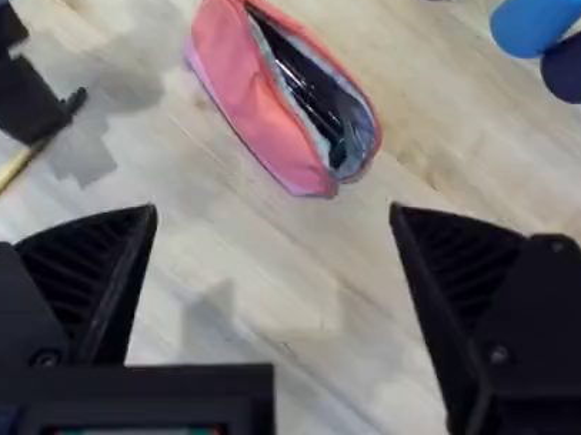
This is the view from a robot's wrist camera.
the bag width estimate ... 0.119m
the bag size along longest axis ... 0.225m
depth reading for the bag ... 0.473m
